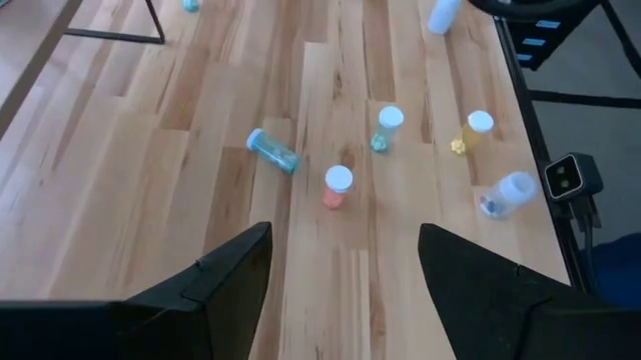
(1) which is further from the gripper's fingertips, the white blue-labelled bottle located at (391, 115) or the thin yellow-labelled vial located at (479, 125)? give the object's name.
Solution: thin yellow-labelled vial
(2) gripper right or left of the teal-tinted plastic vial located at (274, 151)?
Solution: right
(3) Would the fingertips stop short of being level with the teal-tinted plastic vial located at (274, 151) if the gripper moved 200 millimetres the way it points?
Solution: yes
